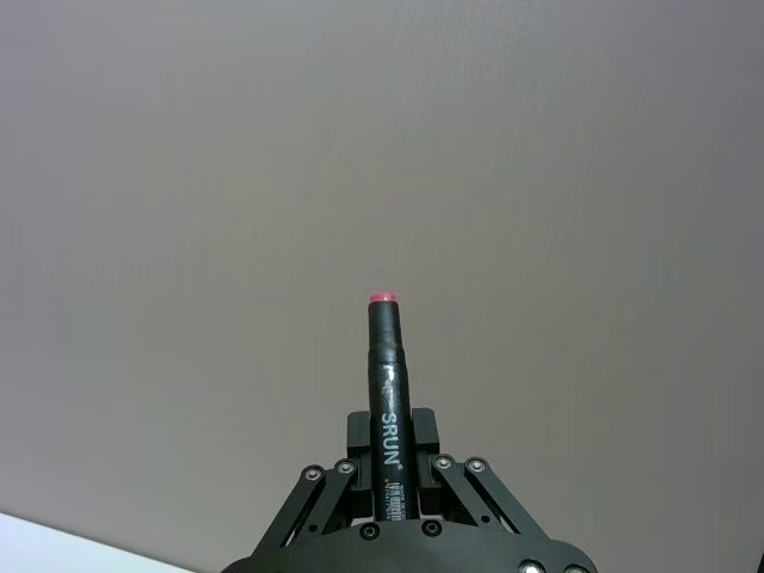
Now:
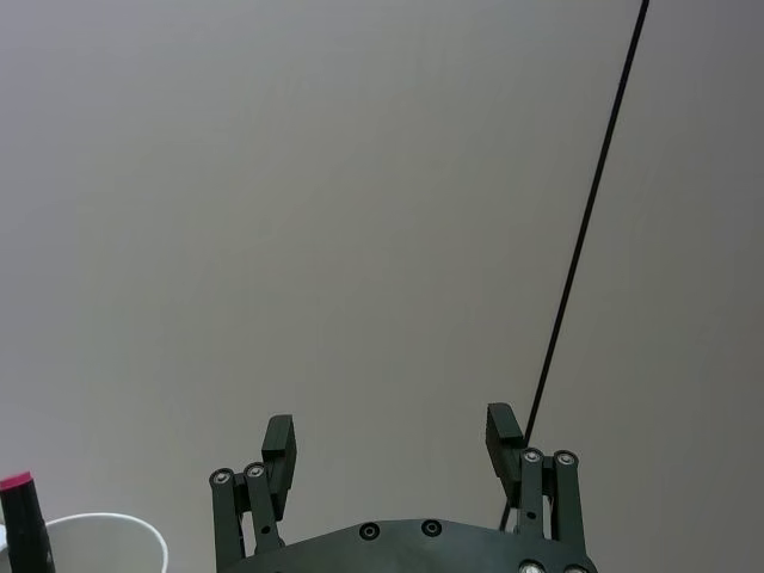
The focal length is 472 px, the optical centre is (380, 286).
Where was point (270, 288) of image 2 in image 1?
[483, 275]
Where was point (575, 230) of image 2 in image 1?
out of view
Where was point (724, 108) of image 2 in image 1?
out of view
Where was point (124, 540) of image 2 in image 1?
out of view
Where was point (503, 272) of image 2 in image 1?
out of view
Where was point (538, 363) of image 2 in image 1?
out of view
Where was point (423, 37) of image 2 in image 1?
out of view
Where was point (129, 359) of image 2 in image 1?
[297, 366]
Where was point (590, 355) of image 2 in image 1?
out of view
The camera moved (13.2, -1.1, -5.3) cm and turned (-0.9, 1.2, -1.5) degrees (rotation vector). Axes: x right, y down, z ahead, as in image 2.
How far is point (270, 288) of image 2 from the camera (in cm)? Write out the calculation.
Match in image 1: (483, 275)
Lens distortion: small
Corrected for the turn = (483, 275) rotated by (0.9, -1.2, 1.5) degrees = (473, 270)
Shift in x = 473 − 270 = 203 px
Pixels from centre = 473 − 380 = 93 px
Depth = (focal length × move right − pixels from centre × move ahead) ÷ shift = (472 × 13.2 − 93 × (-5.3)) ÷ 203 = (6230.4 − (-492.9)) ÷ 203 = 6723.3 ÷ 203 = 33.1 cm
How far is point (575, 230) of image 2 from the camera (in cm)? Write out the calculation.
Match in image 1: out of view, so can't triangulate
Estimated depth ≈ 28.3 cm
